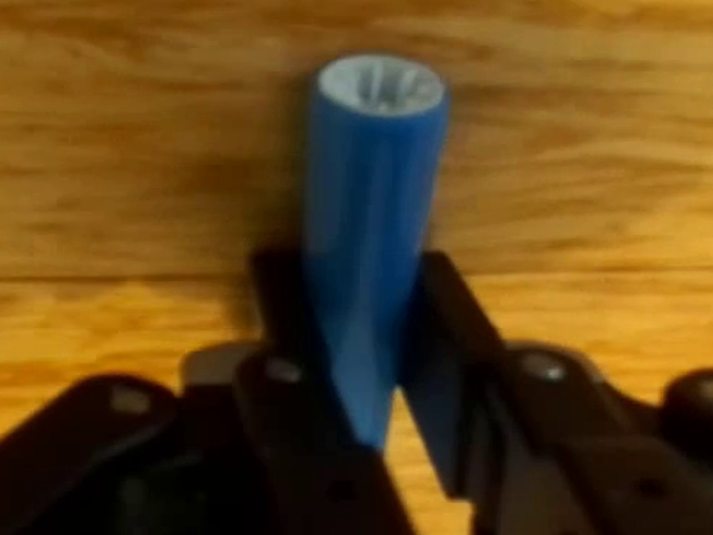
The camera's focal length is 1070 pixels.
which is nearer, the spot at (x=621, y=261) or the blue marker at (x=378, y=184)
the blue marker at (x=378, y=184)
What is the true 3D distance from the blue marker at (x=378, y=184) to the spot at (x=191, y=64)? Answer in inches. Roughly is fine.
1 inch
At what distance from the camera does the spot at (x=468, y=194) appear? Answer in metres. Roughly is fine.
0.17 metres
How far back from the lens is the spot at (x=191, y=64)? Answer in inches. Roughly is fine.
6 inches
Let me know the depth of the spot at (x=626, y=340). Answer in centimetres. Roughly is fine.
19 centimetres
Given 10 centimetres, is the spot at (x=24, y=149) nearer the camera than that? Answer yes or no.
no
